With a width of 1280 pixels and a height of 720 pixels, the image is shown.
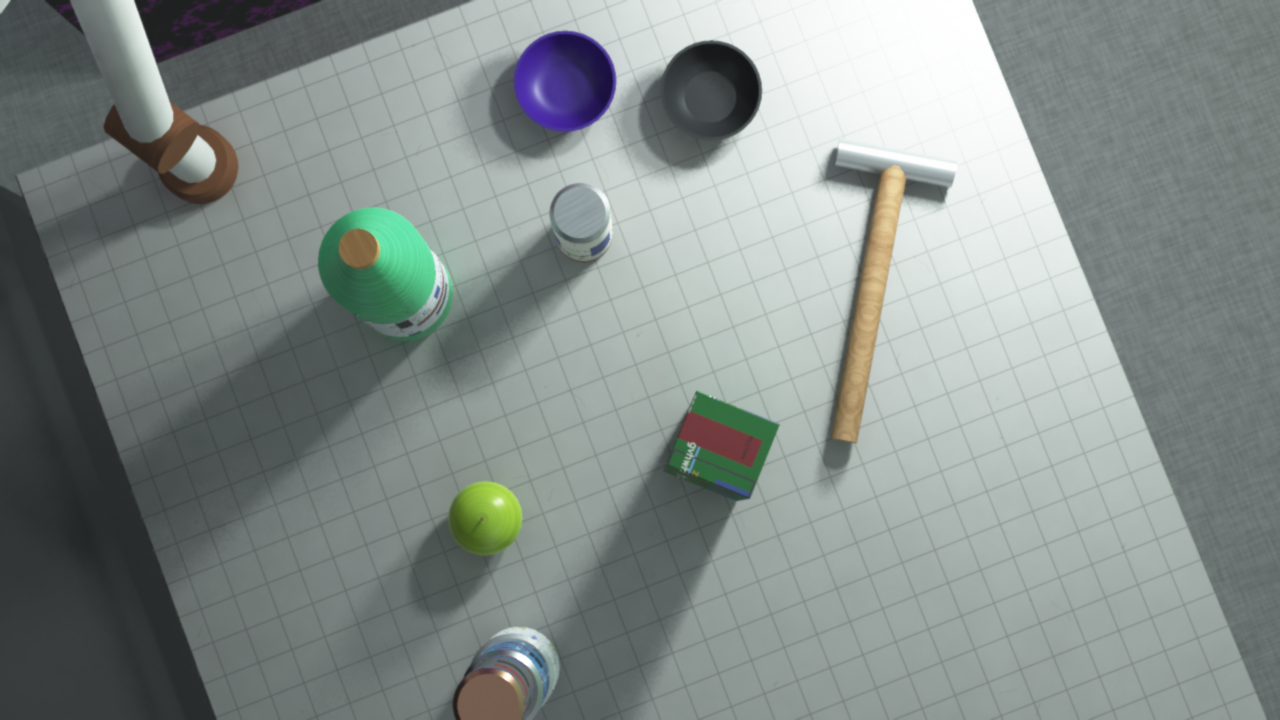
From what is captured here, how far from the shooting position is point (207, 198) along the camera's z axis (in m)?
1.809

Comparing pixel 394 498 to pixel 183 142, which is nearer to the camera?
pixel 183 142

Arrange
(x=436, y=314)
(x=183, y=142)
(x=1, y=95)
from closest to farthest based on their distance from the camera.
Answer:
(x=183, y=142) < (x=436, y=314) < (x=1, y=95)

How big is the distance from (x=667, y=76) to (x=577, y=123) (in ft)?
0.309

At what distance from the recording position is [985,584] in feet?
5.924

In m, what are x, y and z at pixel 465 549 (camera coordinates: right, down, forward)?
(-0.158, 0.171, 1.771)

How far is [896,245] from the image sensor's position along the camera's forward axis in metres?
1.831

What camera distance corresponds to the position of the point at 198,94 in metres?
2.733

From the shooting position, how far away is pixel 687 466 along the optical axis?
62.96 inches

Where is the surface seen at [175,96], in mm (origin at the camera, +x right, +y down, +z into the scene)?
(-647, -367, 2733)

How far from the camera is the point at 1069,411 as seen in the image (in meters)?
1.819

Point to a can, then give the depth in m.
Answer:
(581, 222), 1.697 m

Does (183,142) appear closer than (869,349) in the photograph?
Yes

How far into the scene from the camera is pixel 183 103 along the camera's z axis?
2732 mm

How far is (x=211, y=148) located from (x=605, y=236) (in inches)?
14.89

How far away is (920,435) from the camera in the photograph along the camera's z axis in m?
1.817

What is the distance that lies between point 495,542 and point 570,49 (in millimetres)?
465

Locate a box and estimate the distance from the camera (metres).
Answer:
[721, 447], 1.601 metres

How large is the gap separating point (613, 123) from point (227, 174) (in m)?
0.360
